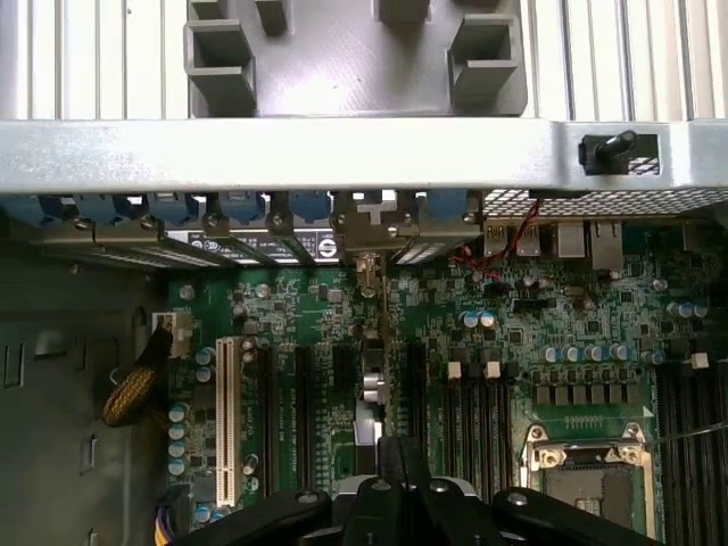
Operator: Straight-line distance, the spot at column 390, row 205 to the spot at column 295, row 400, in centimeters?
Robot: 14.5 centimetres
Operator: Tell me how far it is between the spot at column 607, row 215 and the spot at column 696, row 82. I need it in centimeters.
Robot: 15.9 centimetres
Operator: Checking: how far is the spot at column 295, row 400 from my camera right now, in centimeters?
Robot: 24.7 centimetres
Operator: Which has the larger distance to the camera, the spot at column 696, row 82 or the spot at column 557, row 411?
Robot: the spot at column 696, row 82
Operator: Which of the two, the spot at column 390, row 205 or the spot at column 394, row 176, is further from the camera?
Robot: the spot at column 390, row 205
